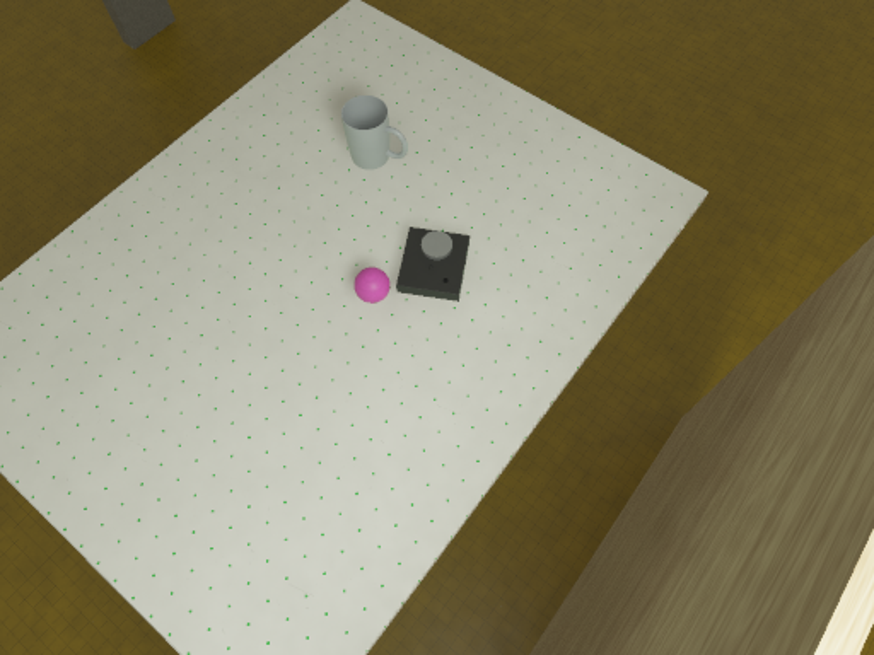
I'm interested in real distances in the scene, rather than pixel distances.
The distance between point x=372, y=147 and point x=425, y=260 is 21.5 cm.
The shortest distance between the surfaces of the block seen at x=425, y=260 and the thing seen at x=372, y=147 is 13.2 cm.
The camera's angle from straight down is 26°.
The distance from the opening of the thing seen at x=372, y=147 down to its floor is 9.7 cm.
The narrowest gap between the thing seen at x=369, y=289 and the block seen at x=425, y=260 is 0.9 cm.
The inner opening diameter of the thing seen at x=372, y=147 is 7.3 cm.
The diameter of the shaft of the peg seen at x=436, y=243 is 4.9 cm.
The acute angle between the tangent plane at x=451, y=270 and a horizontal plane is 2°.
